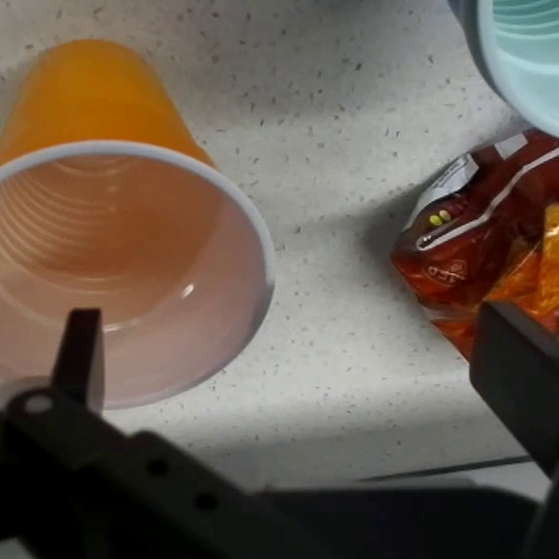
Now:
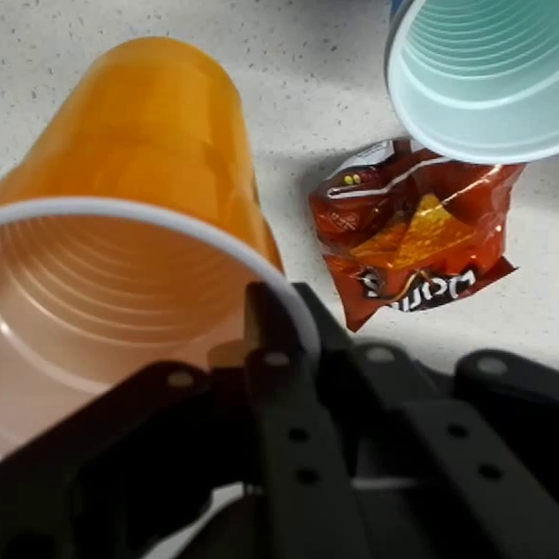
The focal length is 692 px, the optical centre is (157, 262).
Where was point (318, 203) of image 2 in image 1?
[406, 260]
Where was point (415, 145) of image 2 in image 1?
[508, 147]
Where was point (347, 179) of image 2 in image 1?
[434, 220]
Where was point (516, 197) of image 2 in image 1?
out of view
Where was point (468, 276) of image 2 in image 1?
out of view
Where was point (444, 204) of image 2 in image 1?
out of view
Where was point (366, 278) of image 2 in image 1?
hidden
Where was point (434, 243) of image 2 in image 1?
out of view
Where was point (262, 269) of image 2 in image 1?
moved
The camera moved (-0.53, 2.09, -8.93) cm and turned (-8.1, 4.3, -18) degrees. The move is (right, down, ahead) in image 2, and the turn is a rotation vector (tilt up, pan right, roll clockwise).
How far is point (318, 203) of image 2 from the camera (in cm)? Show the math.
Match in image 1: (406, 260)
Lens distortion: small
With the camera's turn undone = (406, 260) rotated by (8.1, -4.3, 18) degrees = (354, 232)
Parallax in x = 354 - 318 = 36 px
Pixels from centre = 354 - 157 = 197 px
Depth = (focal length × move right - pixels from centre × move ahead) / parallax = (692 × (-0.53) - 197 × (-8.93)) / 36 = (-366.76 - (-1759.21)) / 36 = 1392.45 / 36 = 38.7 cm
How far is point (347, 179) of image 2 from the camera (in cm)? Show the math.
Match in image 1: (434, 220)
Lens distortion: small
With the camera's turn undone = (434, 220) rotated by (8.1, -4.3, 18) degrees = (393, 203)
Parallax in x = 393 - 347 = 46 px
Pixels from centre = 393 - 157 = 236 px
Depth = (focal length × move right - pixels from centre × move ahead) / parallax = (692 × (-0.53) - 236 × (-8.93)) / 46 = (-366.76 - (-2107.48)) / 46 = 1740.72 / 46 = 37.8 cm
